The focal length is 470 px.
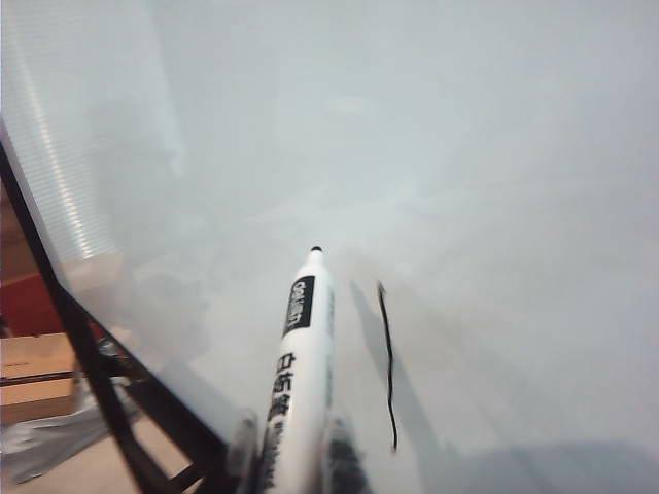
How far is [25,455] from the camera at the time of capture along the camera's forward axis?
1327 mm

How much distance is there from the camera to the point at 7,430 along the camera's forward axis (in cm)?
130.4

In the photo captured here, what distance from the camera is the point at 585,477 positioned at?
0.569 ft

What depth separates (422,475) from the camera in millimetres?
251

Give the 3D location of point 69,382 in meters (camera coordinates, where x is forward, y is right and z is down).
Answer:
(1.424, -0.804, 0.414)

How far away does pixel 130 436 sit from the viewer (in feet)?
3.46

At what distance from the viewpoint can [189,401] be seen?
52.4cm

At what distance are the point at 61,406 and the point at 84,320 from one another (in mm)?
702

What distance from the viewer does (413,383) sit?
0.23 metres

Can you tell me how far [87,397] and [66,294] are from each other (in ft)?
2.63

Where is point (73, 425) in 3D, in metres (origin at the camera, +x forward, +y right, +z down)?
(1.401, -0.780, 0.537)

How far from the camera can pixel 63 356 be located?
1.49 m

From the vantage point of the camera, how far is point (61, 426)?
1378 millimetres

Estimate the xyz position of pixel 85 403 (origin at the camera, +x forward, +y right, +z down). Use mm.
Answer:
(1440, -763, 485)

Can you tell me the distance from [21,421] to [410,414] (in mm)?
1512
